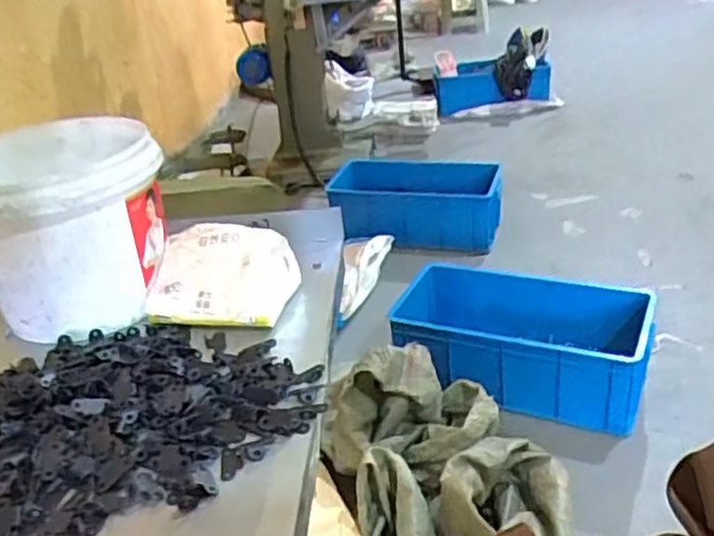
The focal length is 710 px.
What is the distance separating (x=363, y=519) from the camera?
1309 millimetres

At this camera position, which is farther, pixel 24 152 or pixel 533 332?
pixel 533 332

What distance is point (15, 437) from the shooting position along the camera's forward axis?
501 millimetres

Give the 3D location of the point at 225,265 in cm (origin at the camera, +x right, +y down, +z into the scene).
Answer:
(-11.3, -0.2, 61.0)

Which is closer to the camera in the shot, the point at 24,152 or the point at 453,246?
the point at 24,152

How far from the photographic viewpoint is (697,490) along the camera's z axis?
1.145 ft

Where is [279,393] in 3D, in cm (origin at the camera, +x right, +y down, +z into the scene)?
(-5.8, 9.4, 52.9)

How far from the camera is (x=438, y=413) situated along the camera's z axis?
1.506 meters

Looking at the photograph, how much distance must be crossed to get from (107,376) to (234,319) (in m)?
0.115

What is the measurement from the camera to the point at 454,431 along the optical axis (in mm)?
1435

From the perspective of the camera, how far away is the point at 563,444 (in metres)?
1.596

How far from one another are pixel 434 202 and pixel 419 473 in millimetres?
1213

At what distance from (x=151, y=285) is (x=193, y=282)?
0.047 metres

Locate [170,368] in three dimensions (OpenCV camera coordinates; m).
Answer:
(-0.149, 0.080, 0.563)

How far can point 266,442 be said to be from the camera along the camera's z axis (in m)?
0.489

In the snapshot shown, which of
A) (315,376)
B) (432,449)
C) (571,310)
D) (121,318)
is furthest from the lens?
(571,310)

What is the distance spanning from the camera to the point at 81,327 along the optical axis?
2.067 ft

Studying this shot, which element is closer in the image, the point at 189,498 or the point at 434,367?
the point at 189,498

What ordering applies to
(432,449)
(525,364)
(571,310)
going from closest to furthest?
(432,449) < (525,364) < (571,310)

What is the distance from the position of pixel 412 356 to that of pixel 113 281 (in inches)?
38.14

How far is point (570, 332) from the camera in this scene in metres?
1.799

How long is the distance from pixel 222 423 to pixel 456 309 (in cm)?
130.0

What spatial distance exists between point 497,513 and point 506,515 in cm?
2.1
